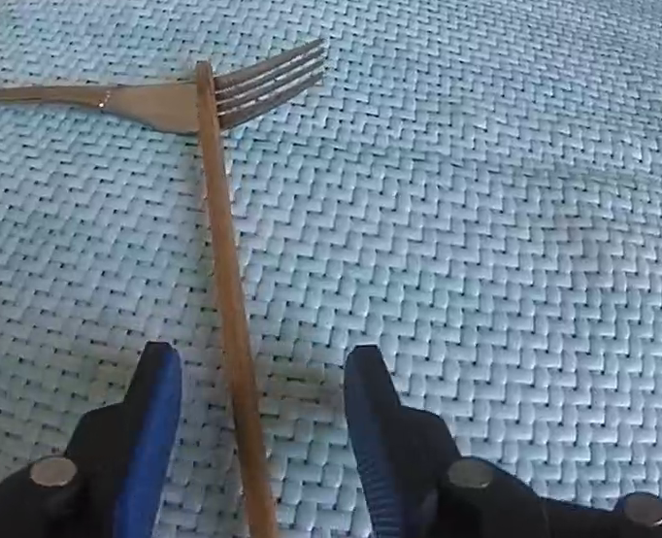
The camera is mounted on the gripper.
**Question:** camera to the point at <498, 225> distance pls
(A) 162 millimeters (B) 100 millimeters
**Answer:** A

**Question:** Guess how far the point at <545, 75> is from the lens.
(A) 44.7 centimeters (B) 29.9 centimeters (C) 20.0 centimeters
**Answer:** C

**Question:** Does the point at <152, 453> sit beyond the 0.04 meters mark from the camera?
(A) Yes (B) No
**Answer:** A

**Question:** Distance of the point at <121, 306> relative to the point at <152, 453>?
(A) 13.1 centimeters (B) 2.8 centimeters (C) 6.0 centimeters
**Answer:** C

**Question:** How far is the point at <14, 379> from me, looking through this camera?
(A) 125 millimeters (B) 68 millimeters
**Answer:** A

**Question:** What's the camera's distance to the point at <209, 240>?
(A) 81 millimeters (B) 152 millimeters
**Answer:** B

